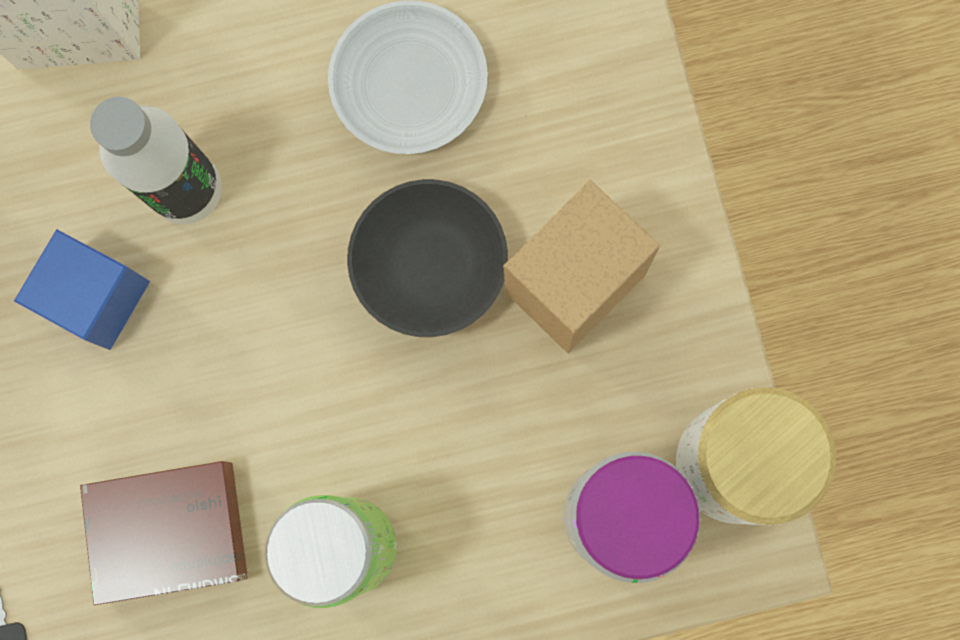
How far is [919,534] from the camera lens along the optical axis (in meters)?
1.545

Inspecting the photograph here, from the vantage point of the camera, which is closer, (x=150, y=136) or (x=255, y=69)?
(x=150, y=136)

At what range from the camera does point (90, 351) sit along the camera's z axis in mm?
817

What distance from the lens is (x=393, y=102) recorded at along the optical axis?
830 mm

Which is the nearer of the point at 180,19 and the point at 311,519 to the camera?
the point at 311,519

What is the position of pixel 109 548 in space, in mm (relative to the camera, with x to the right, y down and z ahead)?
(-224, 138, 770)

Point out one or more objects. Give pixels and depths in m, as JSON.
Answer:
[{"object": "bottle", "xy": [155, 160], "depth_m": 0.718}, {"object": "can", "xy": [758, 457], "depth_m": 0.683}]

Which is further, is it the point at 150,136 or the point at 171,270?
the point at 171,270

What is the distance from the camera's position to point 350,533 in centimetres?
66.8

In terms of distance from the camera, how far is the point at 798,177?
1.617 metres

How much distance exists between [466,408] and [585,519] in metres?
0.173

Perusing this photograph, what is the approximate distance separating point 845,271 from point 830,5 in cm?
35.0

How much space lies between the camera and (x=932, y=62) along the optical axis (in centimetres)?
163.3

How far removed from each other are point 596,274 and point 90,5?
13.33 inches

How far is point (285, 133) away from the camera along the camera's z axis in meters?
0.834

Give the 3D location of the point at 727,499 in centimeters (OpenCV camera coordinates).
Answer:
(13.2, 9.6, 68.0)

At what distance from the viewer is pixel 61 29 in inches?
30.94

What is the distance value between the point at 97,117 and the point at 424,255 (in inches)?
8.73
